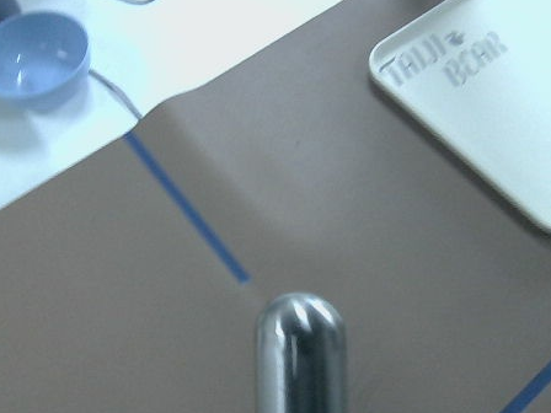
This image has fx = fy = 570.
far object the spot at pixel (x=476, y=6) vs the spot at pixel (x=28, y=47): the spot at pixel (x=28, y=47)
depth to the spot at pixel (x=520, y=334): 0.449 m
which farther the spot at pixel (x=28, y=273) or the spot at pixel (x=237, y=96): the spot at pixel (x=237, y=96)
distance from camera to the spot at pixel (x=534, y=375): 0.433 m
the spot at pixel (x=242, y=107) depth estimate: 0.560 m
